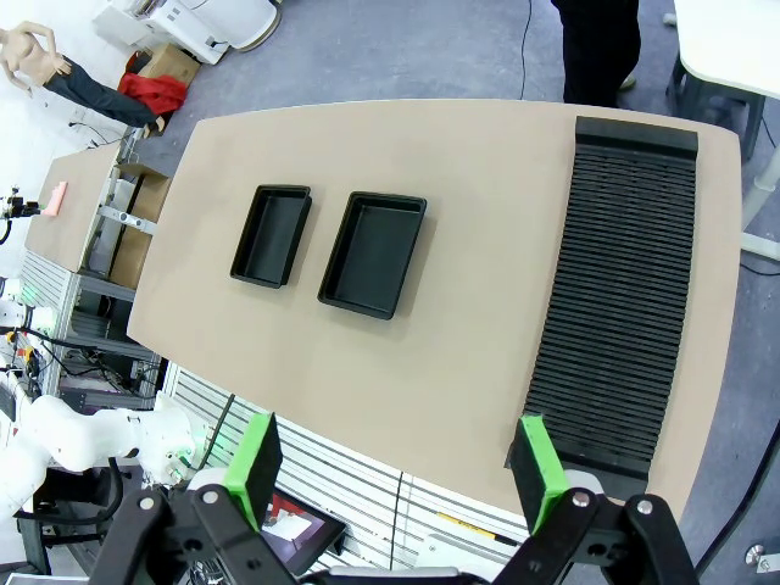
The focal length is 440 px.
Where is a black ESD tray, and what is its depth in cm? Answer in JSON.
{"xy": [274, 224], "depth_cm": 80.4}
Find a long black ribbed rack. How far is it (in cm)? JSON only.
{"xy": [616, 313], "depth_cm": 49.3}
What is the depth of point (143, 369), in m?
2.09
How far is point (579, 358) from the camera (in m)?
0.50
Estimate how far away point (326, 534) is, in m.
0.72
